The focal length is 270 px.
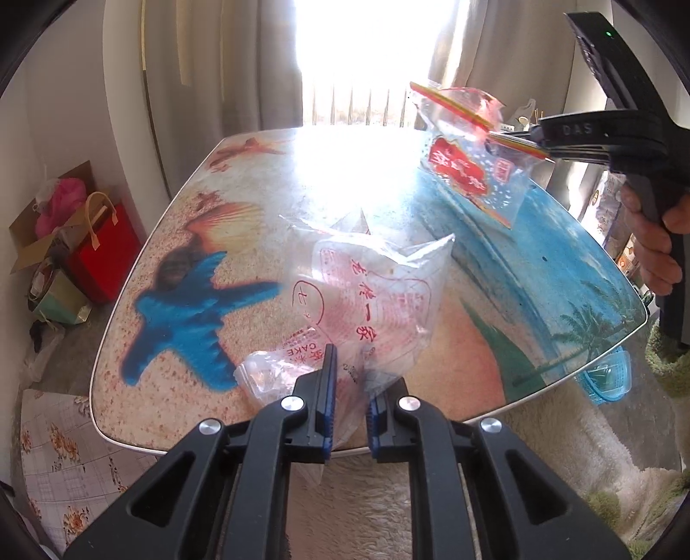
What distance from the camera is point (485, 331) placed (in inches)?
6.30

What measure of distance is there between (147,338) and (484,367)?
0.724ft

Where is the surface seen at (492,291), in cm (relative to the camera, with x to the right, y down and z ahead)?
(11.5, 0.1, 18.5)

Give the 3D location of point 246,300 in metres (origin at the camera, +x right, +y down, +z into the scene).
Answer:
(-0.066, 0.007, 0.169)

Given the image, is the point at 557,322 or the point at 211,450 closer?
the point at 211,450

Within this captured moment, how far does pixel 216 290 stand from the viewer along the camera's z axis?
0.571ft

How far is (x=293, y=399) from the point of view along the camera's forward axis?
3.07 inches

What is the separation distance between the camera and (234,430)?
0.223ft

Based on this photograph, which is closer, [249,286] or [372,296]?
[372,296]

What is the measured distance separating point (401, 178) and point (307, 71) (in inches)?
80.26

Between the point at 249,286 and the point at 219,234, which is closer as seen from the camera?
the point at 249,286

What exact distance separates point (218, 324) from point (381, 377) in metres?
0.115

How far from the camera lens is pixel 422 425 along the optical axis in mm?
65

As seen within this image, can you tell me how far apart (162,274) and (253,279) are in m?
0.086

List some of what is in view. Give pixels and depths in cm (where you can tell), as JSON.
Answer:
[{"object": "red gift bag", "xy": [105, 246]}, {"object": "blue plastic basket", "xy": [607, 380]}, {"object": "beach-print table", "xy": [181, 241], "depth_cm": 21.2}]

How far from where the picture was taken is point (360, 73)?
1.589 metres

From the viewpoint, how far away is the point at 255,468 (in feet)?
0.162

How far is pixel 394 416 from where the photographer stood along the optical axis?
0.074 metres
